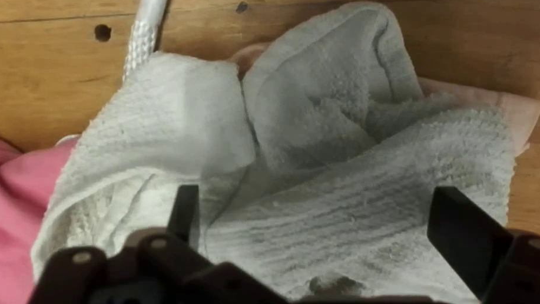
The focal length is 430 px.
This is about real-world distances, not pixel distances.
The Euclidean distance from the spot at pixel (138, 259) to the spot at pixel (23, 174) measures 14 cm.
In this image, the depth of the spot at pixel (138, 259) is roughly 11 cm.
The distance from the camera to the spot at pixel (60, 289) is 9 cm.
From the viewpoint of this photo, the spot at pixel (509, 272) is 10 cm away.
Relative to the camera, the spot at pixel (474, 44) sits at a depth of 22 cm.
